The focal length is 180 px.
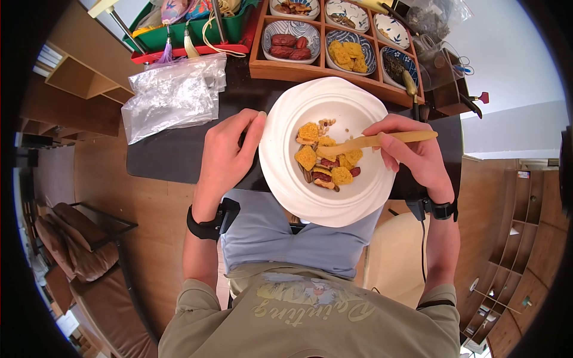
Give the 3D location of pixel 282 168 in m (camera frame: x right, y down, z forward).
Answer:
(-0.017, -0.007, 0.243)

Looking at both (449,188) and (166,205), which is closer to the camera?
(449,188)

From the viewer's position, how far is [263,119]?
0.744 ft

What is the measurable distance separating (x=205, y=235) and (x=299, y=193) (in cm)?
16.4

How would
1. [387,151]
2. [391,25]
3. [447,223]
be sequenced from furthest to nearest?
1. [391,25]
2. [447,223]
3. [387,151]

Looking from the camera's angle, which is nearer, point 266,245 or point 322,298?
point 322,298

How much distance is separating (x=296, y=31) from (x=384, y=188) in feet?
1.00

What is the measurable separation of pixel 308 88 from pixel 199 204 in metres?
0.23

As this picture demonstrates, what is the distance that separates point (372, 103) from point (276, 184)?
7.65 inches

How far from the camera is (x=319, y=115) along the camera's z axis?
0.28 m

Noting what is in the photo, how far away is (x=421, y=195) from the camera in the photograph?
0.25 meters

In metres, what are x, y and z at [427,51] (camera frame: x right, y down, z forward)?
(0.330, -0.306, 0.291)

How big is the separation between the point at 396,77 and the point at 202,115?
0.35 metres

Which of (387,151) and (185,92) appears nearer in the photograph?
(387,151)

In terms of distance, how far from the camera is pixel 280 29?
0.24 metres

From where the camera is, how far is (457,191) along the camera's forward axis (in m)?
0.36

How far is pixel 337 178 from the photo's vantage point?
28.2cm

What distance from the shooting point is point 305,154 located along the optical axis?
27.0 cm

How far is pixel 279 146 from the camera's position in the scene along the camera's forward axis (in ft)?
0.79

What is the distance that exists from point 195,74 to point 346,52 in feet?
0.81

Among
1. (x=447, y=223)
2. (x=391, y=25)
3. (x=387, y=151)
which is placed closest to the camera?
(x=387, y=151)

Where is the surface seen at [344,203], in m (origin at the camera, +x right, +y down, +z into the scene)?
(0.073, 0.043, 0.258)

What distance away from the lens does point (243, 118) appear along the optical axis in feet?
0.70
